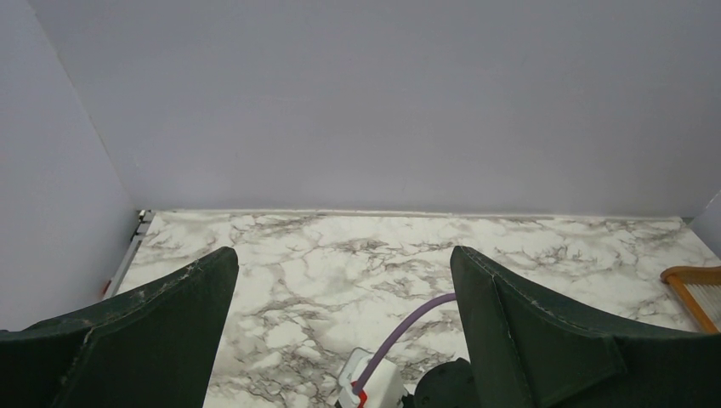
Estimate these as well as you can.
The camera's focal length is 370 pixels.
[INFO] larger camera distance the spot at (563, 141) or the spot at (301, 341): the spot at (563, 141)
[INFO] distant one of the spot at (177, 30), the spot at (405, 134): the spot at (405, 134)
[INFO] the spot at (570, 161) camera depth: 26.9 inches
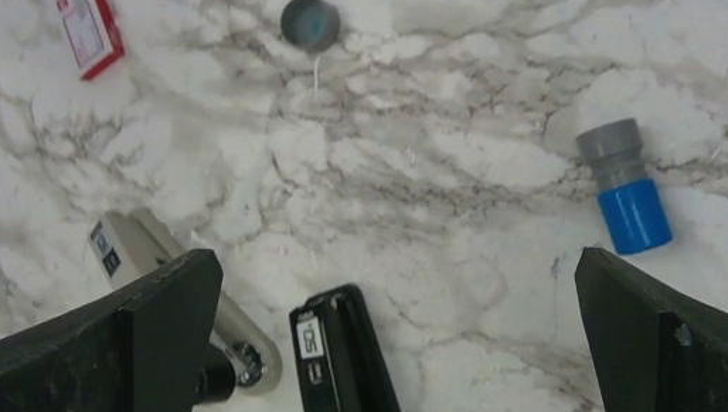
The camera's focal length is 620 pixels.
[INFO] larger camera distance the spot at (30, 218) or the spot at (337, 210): the spot at (30, 218)
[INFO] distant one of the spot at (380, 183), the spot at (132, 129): the spot at (132, 129)
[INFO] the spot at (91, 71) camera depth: 17.6 inches
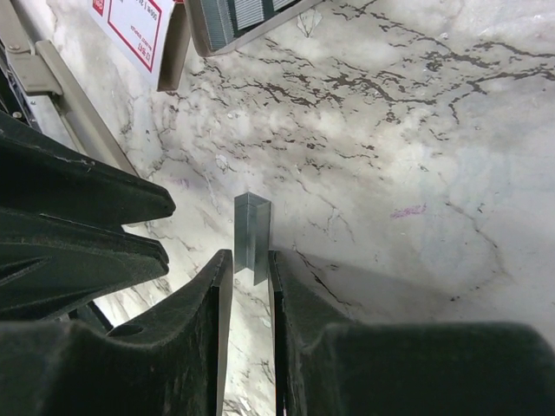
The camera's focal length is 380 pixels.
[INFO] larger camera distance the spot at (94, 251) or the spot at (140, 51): the spot at (140, 51)
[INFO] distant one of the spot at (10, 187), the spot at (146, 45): the spot at (146, 45)
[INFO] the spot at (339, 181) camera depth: 4.8 inches
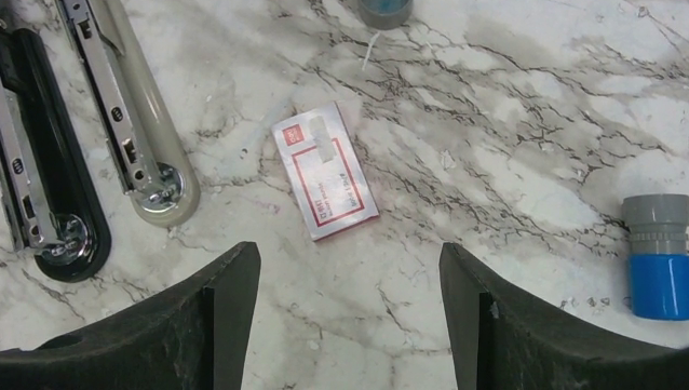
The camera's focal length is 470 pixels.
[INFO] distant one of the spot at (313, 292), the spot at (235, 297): the spot at (313, 292)
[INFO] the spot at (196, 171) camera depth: 10.8 inches
